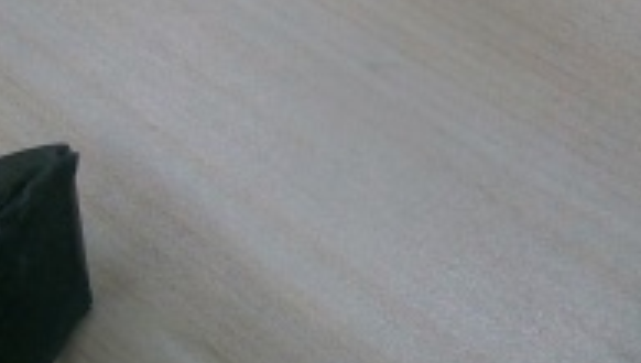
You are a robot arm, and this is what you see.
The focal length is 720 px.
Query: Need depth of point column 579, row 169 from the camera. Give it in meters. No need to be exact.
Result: 0.11
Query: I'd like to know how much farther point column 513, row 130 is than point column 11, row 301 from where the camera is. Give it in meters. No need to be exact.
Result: 0.04
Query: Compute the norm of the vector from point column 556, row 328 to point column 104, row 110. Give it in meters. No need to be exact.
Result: 0.07
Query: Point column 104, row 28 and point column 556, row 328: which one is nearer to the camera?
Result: point column 556, row 328
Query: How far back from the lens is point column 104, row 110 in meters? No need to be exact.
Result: 0.11
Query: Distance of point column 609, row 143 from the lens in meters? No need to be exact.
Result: 0.11
